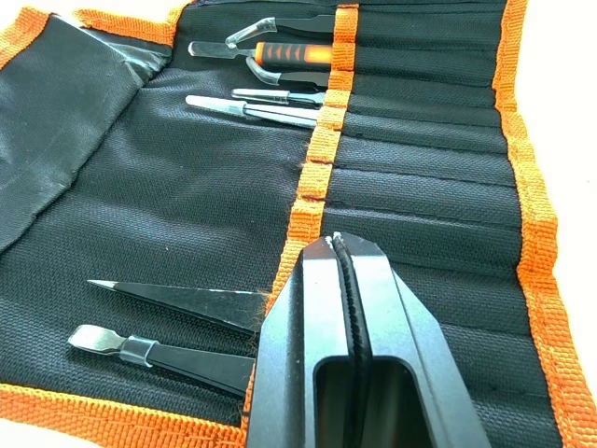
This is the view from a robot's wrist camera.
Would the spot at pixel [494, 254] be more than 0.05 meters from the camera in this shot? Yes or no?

yes

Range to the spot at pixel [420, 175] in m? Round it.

0.13 meters.

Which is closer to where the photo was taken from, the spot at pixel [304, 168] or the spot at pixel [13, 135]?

The spot at pixel [304, 168] is in front.

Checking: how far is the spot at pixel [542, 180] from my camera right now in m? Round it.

About 0.12 meters.

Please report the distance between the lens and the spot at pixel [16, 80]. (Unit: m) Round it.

Looks like 0.17 meters.

